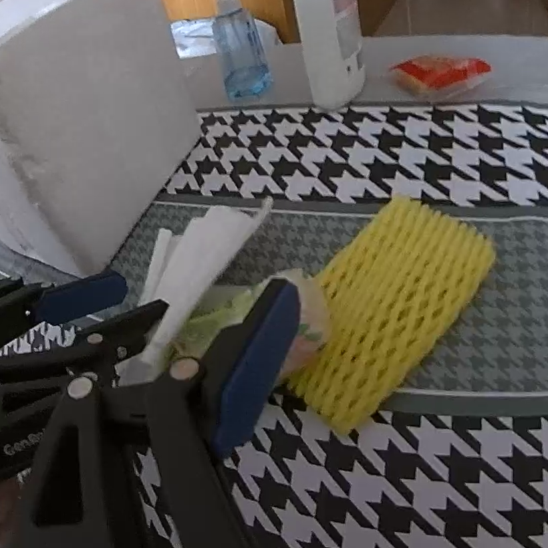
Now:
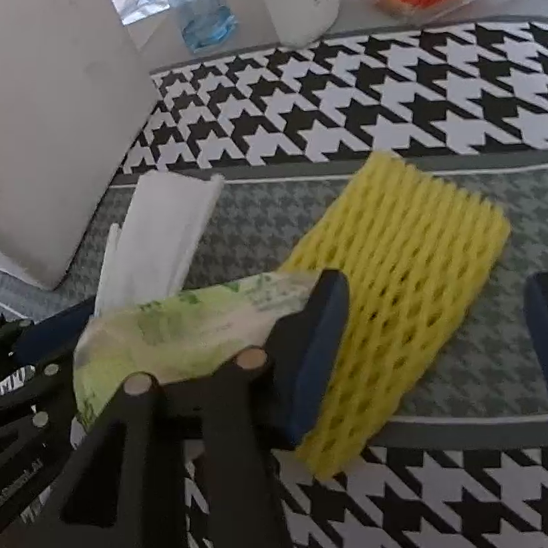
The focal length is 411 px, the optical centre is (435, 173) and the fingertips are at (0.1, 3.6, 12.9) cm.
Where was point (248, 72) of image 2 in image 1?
[285, 125]
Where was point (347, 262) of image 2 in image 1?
[370, 271]
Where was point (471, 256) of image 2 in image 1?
[466, 273]
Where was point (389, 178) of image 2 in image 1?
[407, 214]
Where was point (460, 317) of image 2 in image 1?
[454, 318]
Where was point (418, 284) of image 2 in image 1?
[426, 289]
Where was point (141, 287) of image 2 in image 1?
[196, 288]
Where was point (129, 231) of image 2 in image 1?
[189, 243]
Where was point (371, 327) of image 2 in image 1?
[389, 316]
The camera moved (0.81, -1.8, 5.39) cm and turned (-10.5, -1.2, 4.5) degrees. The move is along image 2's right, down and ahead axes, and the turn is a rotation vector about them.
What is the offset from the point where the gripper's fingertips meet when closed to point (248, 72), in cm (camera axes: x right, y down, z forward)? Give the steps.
Same point in image 1: (285, 125)
Lens distortion: too large to triangulate
Estimated depth ≈ 26.2 cm
Right of the camera ≈ -13.1 cm
Down from the camera ≈ -7.2 cm
Offset = (right, down, depth) − fingertips = (-13.1, -7.2, 26.2) − (0.1, 3.6, 12.9) = (-13.2, -10.8, 13.3) cm
Between the fingers? no
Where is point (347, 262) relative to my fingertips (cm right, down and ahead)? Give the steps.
Same point in image 1: (370, 271)
Lens distortion: small
With the camera's turn undone = (370, 271) rotated by (10.5, 1.2, -4.5) degrees = (385, 198)
Shift in y = 198 − 262 = -64 px
Pixels from centre = 198 − 173 = 25 px
Depth = (focal length × move down − pixels from centre × move ahead) / shift = (411 × (-1.8) − 25 × 5.39) / (-64) = (-739.8 − 134.75) / (-64) = -874.55 / (-64) = 13.7 cm
Right of the camera = (x − centre x) × depth / focal length = (347 − 435) × 13.7 / 411 = -2.9 cm
Down from the camera = (y − centre y) × depth / focal length = (262 − 173) × 13.7 / 411 = 3.0 cm
Offset = (right, down, depth) − fingertips = (-2.9, 3.0, 13.7) − (0.1, 3.6, 12.9) = (-3.0, -0.6, 0.8) cm
Between the fingers? maybe
